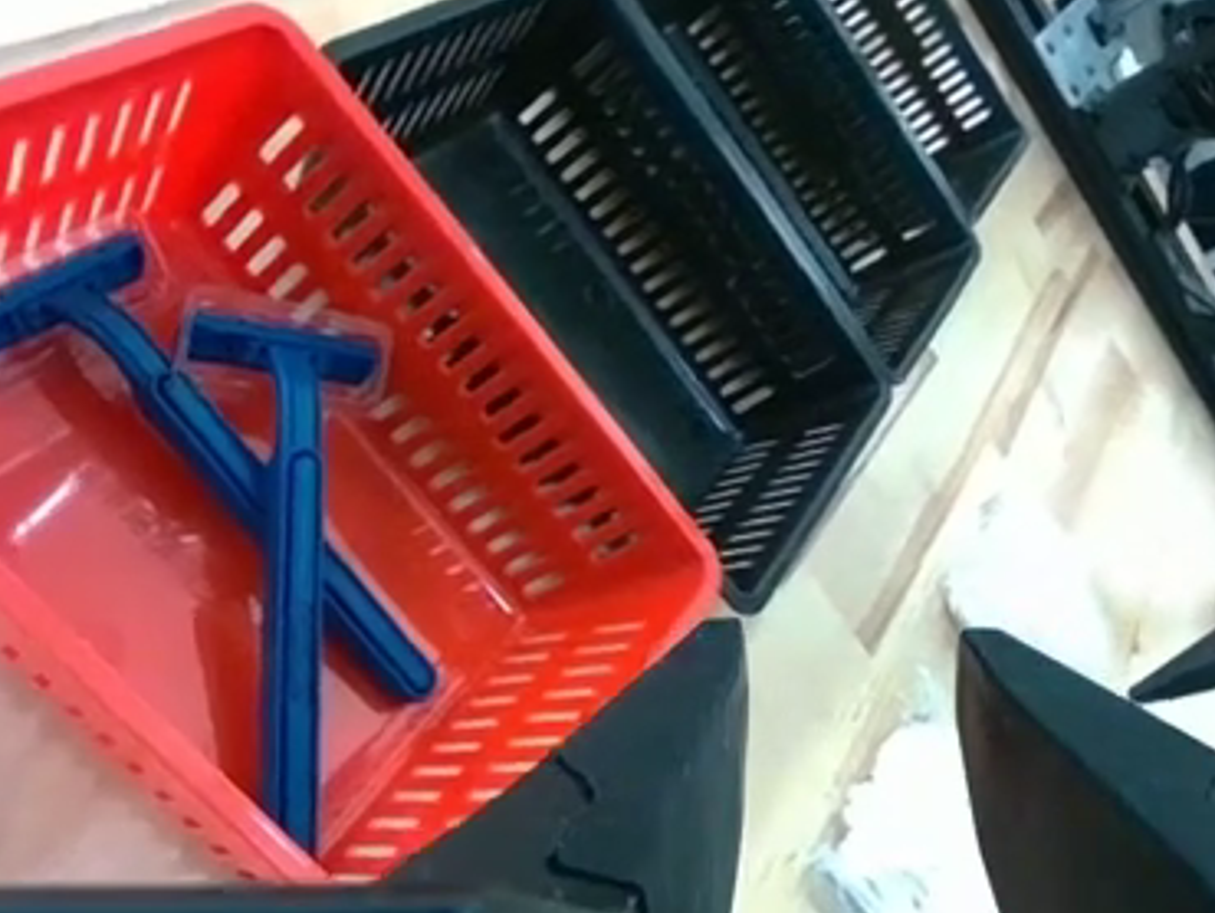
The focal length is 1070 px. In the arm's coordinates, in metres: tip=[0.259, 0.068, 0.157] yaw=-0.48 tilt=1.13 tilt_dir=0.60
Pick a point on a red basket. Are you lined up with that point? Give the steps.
Red basket: at (192, 139)
Going straight down, the gripper lands at: (238, 899)
Error right in the image ≈ -0.061 m
Error up in the image ≈ 0.132 m
Image right, in the arm's axes = (cos(yaw), sin(yaw)) = (cos(-0.48), sin(-0.48)) = (0.887, -0.462)
Image up, in the arm's axes = (-sin(yaw), cos(yaw)) = (0.462, 0.887)
Move = error right · image right + error up · image up = -0.061 · (0.887, -0.462) + 0.132 · (0.462, 0.887) = (0.007, 0.145) m
Goal = tip + move = (0.259, 0.068) + (0.007, 0.145) = (0.266, 0.213) m
Distance to move = √(0.007² + 0.145²) = 0.145 m
Lined up (within 0.02 m)? 0.145 ≥ 0.02, so no
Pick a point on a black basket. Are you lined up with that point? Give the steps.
Black basket: at (527, 90)
Going straight down, the gripper lands at: (238, 899)
Error right in the image ≈ 0.013 m
Error up in the image ≈ 0.224 m
Image right, in the arm's axes = (cos(yaw), sin(yaw)) = (cos(-0.48), sin(-0.48)) = (0.887, -0.462)
Image up, in the arm's axes = (-sin(yaw), cos(yaw)) = (0.462, 0.887)
Move = error right · image right + error up · image up = 0.013 · (0.887, -0.462) + 0.224 · (0.462, 0.887) = (0.115, 0.193) m
Goal = tip + move = (0.259, 0.068) + (0.115, 0.193) = (0.374, 0.261) m
Distance to move = √(0.115² + 0.193²) = 0.225 m
Lined up (within 0.02 m)? 0.225 ≥ 0.02, so no
